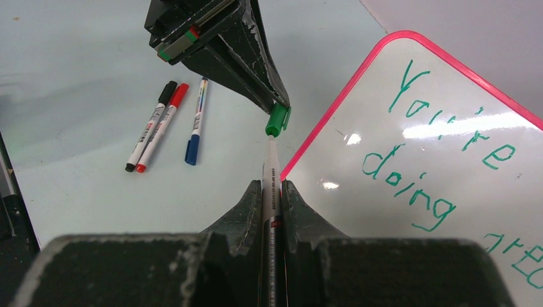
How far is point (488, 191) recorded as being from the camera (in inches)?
9.31

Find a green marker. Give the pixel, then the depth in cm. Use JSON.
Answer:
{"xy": [271, 168], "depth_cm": 14.9}

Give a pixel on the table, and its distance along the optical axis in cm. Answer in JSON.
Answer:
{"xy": [77, 77], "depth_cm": 35.2}

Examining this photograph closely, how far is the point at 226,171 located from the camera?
360 mm

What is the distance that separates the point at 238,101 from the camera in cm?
41.5

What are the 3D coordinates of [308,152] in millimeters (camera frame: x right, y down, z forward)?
(32, -2, 254)

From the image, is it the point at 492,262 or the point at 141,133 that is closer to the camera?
the point at 492,262

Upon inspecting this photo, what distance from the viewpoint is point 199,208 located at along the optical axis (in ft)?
1.079

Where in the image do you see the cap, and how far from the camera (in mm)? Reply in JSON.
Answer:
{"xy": [277, 120], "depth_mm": 205}

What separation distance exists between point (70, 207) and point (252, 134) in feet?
0.754

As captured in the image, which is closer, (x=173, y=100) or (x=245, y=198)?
(x=245, y=198)

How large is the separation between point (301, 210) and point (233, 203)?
253mm

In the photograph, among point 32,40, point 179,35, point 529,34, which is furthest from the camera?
point 529,34

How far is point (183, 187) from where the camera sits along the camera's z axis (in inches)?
13.13

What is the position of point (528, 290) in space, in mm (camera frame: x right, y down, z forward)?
(234, 125, 251)

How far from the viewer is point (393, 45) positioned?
221 mm

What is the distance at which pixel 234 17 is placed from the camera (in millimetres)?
152

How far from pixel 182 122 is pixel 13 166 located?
18.1 centimetres

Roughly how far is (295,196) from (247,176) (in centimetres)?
24.8

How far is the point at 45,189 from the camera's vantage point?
0.288 m
